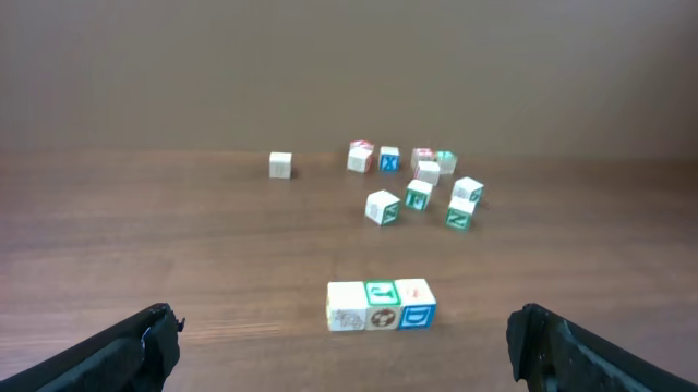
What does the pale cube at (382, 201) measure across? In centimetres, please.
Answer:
4.2
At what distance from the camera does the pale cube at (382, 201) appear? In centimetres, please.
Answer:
44.9
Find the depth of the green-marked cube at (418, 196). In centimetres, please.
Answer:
48.7
